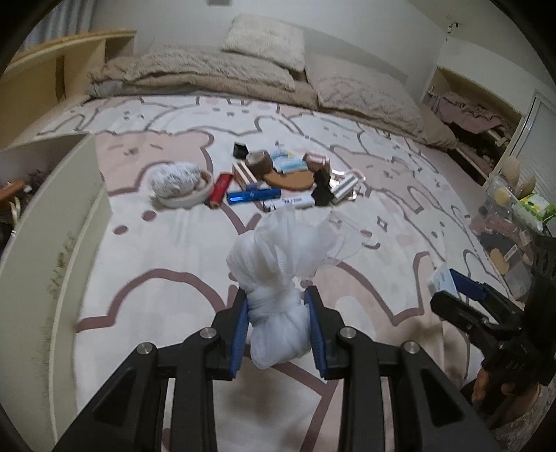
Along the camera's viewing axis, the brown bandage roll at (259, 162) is three hundred twenty-five millimetres out.
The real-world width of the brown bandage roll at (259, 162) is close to thirty-nine millimetres.
